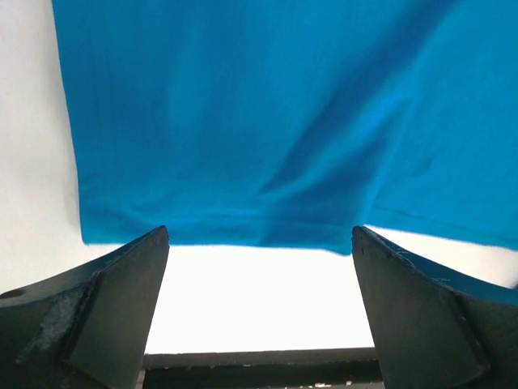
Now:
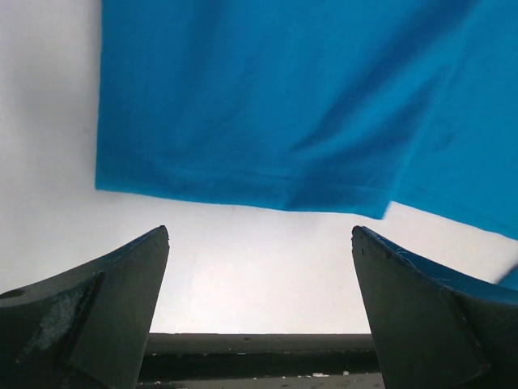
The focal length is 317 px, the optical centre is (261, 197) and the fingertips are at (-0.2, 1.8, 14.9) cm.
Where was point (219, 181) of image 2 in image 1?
[195, 225]
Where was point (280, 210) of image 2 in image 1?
[255, 247]
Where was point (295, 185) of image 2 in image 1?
[266, 224]
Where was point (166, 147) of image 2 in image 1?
[140, 202]
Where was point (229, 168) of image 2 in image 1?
[201, 215]
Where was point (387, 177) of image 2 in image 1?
[350, 214]
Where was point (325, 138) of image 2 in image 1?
[289, 181]
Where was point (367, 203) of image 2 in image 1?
[337, 237]
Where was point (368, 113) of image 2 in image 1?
[329, 153]
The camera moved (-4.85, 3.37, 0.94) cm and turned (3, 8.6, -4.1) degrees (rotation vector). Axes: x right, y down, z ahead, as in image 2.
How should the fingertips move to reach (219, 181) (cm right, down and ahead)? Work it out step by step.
In image 1: (195, 225)
Lens distortion: small
Corrected for the turn = (195, 225) rotated by (-3, -8.6, 4.1) degrees = (140, 237)
Shift in x = 140 - 219 = -79 px
Pixels from centre = 140 - 261 = -121 px
Depth = (focal length * move right - pixels from centre * move ahead) / shift = (317 * (-4.85) - (-121) * 0.94) / (-79) = (-1537.45 - (-113.74)) / (-79) = -1423.71 / (-79) = 18.0 cm
Right of the camera = (x - centre x) * depth / focal length = (219 - 261) * 18.0 / 317 = -2.4 cm
Down from the camera = (y - centre y) * depth / focal length = (181 - 197) * 18.0 / 317 = -0.9 cm
From the fingertips = (right, down, depth) - fingertips = (-2.4, -0.9, 18.0) - (-0.2, 1.8, 14.9) = (-2.2, -2.7, 3.1) cm
Between the fingers? no
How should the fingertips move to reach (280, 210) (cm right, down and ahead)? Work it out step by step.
In image 1: (255, 247)
Lens distortion: small
Corrected for the turn = (255, 247) rotated by (-3, -8.6, 4.1) degrees = (202, 263)
Shift in x = 202 - 280 = -78 px
Pixels from centre = 202 - 261 = -59 px
Depth = (focal length * move right - pixels from centre * move ahead) / shift = (317 * (-4.85) - (-59) * 0.94) / (-78) = (-1537.45 - (-55.46)) / (-78) = -1481.99 / (-78) = 19.0 cm
Right of the camera = (x - centre x) * depth / focal length = (280 - 261) * 19.0 / 317 = 1.1 cm
Down from the camera = (y - centre y) * depth / focal length = (210 - 197) * 19.0 / 317 = 0.8 cm
From the fingertips = (right, down, depth) - fingertips = (1.1, 0.8, 19.0) - (-0.2, 1.8, 14.9) = (1.3, -1.0, 4.1) cm
Between the fingers? no
